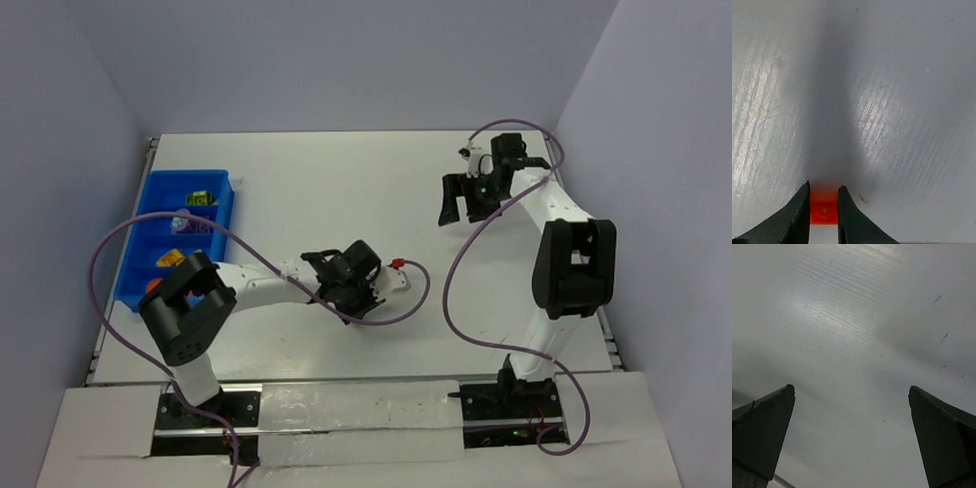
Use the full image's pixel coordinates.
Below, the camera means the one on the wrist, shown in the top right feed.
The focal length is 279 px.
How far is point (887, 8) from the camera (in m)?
0.12
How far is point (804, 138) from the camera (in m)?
0.14
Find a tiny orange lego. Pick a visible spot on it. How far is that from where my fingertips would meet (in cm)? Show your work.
Where the fingertips would meet: at (824, 190), depth ≈ 14.9 cm
Tiny orange lego: at (823, 208), depth ≈ 14.9 cm
Forward = object depth - fingertip depth = 14.9 - 14.9 = 0.0 cm
Right of the fingertips ≈ -0.1 cm
Down from the fingertips ≈ 1.0 cm
Distance = √(forward² + right² + down²) = √(0.0² + (-0.1)² + 1.0²) = 1.0 cm
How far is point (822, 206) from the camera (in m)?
0.15
